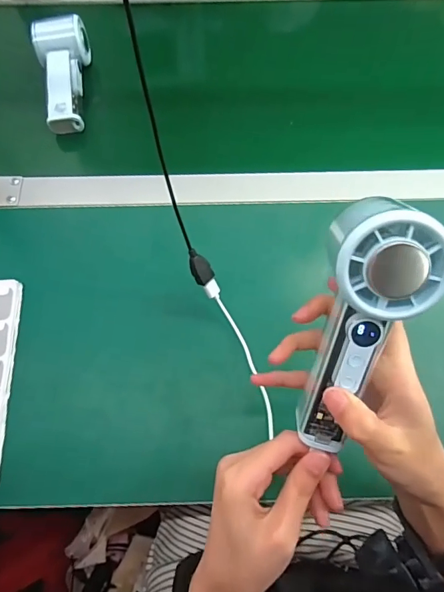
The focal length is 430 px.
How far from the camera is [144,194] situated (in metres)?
0.489

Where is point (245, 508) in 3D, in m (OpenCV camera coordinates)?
(0.014, 0.126, 0.263)

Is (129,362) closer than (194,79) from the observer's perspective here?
Yes

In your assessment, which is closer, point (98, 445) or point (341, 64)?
point (98, 445)

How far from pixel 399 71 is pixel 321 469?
748 millimetres

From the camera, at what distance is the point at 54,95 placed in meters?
0.512

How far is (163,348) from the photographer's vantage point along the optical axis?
0.420 meters

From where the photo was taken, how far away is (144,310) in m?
0.431

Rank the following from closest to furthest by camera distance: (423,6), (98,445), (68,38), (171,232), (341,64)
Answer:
(98,445) < (171,232) < (68,38) < (423,6) < (341,64)

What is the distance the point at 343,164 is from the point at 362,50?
210mm

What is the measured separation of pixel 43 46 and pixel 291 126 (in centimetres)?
52.1

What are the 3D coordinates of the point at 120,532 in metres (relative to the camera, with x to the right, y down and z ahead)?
(-0.213, 0.492, 0.926)

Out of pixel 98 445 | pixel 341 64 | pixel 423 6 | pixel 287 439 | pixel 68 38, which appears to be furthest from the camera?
pixel 341 64

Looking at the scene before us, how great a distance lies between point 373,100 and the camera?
31.22 inches

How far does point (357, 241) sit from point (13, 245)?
38.7cm

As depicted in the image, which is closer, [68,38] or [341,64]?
[68,38]

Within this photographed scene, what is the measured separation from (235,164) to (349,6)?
14.20 inches

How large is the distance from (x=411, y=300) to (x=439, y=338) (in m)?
0.241

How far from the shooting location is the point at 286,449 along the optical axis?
0.274 meters

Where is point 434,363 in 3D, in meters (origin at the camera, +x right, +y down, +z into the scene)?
(0.207, 0.065, 0.423)

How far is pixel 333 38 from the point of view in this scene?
30.60 inches

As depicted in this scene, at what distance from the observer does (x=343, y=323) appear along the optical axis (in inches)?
9.66

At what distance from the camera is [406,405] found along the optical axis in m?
0.254
